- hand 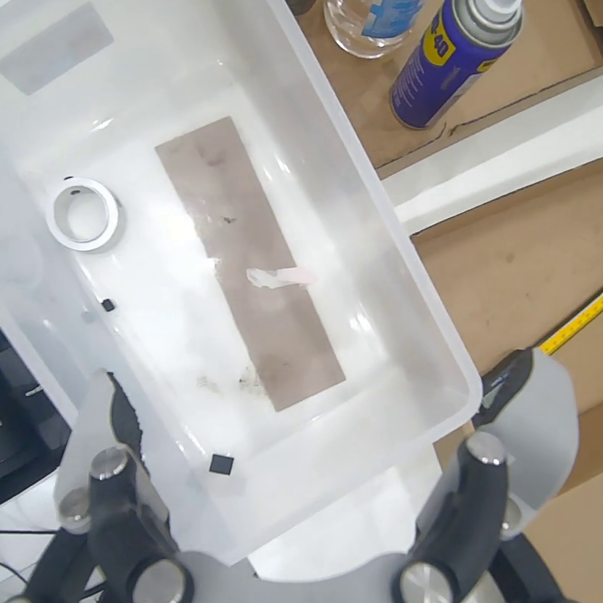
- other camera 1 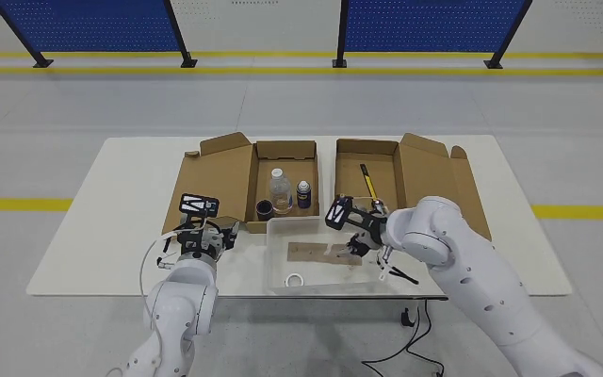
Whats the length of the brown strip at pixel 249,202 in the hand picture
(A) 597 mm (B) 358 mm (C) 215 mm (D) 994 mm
(C) 215 mm
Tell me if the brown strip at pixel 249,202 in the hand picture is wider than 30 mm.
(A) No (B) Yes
(B) Yes
